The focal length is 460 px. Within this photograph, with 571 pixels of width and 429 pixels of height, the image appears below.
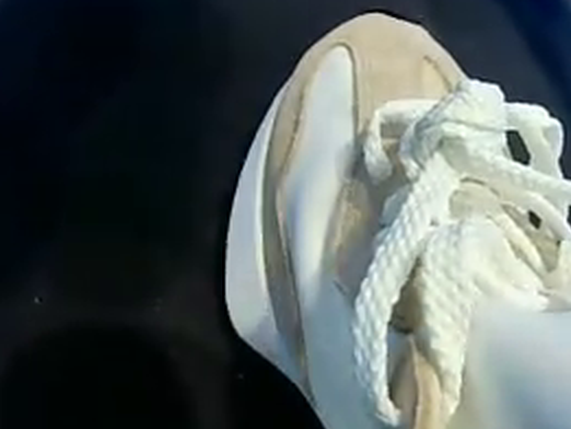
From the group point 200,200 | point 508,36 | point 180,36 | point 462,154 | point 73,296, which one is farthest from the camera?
point 508,36

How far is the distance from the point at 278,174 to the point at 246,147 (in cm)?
7.1

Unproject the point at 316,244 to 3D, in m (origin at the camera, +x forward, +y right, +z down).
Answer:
(0.106, 0.007, 0.007)

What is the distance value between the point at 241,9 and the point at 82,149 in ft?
0.35

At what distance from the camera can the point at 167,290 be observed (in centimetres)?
15.9

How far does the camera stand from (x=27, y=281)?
0.15 m

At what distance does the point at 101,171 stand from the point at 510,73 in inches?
9.52

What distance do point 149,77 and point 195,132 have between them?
0.04 m

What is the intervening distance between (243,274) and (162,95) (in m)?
0.10

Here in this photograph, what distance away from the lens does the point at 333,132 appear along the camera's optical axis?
0.12 metres

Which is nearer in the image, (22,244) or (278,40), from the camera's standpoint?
(22,244)

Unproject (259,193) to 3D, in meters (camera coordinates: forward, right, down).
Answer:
(0.130, -0.007, -0.006)

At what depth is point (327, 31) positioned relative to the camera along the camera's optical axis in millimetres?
232

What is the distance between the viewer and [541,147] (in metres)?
0.11

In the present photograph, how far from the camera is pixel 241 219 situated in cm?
13.7

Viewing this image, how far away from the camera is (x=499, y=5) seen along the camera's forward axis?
0.982ft

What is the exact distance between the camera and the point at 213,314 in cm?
16.0

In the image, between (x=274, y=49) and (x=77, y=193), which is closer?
(x=77, y=193)

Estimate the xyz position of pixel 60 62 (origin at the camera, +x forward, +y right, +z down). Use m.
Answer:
(0.188, -0.106, -0.074)

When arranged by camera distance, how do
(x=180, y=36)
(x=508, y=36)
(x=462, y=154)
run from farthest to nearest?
(x=508, y=36), (x=180, y=36), (x=462, y=154)

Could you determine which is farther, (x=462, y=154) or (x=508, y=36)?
(x=508, y=36)

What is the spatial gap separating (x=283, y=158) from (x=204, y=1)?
0.14 m

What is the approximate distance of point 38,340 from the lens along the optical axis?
141 mm
